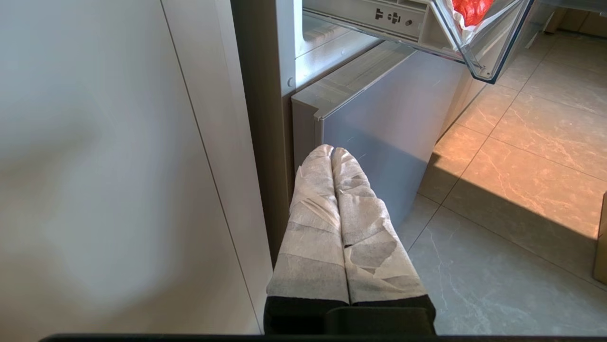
From the lens, the spot at column 225, row 51 is about 27.9 centimeters away.
Going straight from the spot at column 225, row 51 to the spot at column 511, row 227 covers 125.7 centimeters.
The spot at column 457, row 251 is at a depth of 107.9 centimeters.
Of the spot at column 572, row 282 and the spot at column 187, row 66, the lower depth value goes to the spot at column 187, row 66.
